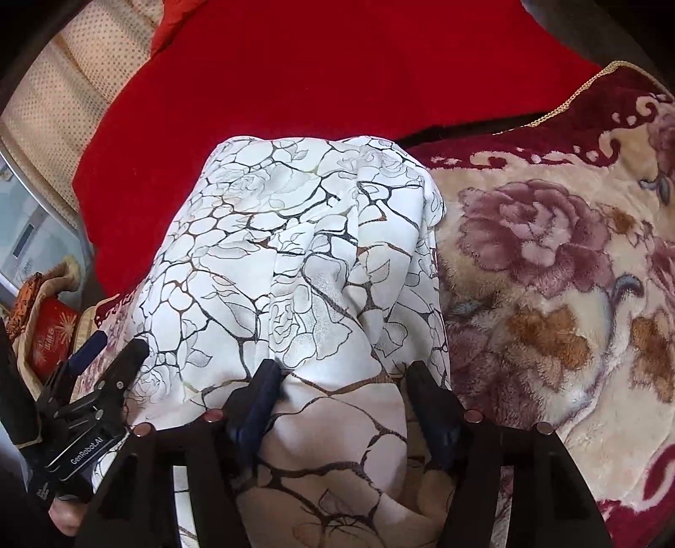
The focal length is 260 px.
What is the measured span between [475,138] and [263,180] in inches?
11.21

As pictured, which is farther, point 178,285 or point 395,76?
point 395,76

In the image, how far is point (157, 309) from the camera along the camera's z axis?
141 mm

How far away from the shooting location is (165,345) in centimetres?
13.1

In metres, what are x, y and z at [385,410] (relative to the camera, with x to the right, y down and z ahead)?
(0.016, 0.043, 0.090)

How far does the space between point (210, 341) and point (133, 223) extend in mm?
629

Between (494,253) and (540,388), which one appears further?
(494,253)

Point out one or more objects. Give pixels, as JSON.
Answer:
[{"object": "red box", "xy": [51, 337]}]

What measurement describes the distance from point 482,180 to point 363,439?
0.841ft

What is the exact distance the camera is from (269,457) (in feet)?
0.259

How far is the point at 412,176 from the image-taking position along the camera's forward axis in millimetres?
157

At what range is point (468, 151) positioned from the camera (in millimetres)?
253

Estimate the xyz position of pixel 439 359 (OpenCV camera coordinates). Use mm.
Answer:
(48, 31, 120)

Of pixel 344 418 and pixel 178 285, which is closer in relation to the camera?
pixel 344 418

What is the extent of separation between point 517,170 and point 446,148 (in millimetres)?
100

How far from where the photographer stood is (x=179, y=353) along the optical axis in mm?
126

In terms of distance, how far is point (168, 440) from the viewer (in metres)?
0.062

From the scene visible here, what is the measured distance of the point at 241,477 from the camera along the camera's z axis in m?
0.066
